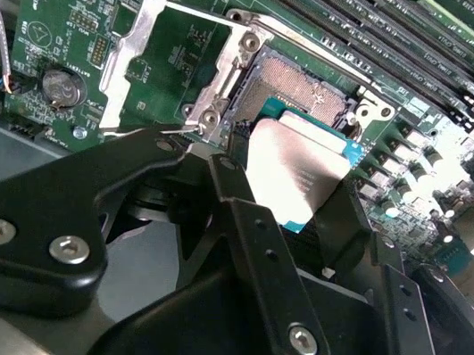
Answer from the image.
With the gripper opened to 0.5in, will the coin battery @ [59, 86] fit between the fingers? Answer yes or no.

No.

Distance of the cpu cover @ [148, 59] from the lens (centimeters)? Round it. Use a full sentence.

Measured from the camera, the cpu cover @ [148, 59] is 19cm away.

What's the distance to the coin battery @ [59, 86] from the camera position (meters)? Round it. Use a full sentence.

From the viewpoint of this photo, the coin battery @ [59, 86] is 0.19m away.

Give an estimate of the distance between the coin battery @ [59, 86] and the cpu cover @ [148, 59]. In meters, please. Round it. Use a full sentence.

In the real scene, the coin battery @ [59, 86] and the cpu cover @ [148, 59] are separated by 0.05m, point to point.

